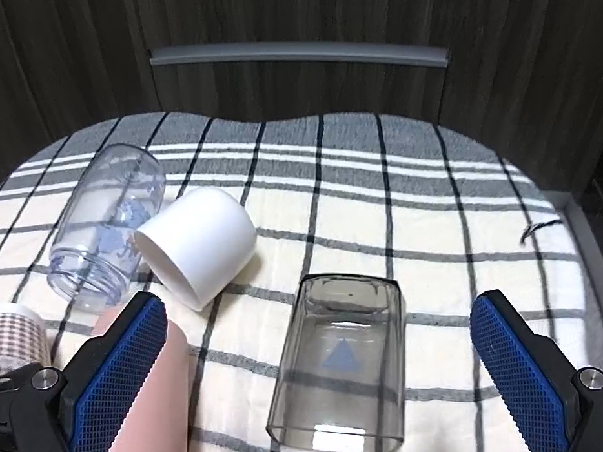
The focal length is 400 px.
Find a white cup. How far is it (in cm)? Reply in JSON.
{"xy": [199, 243], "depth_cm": 23.4}
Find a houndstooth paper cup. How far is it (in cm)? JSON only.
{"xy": [12, 339], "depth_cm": 17.9}
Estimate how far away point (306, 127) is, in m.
0.42
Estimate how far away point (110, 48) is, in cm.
72.5
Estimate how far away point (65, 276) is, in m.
0.24
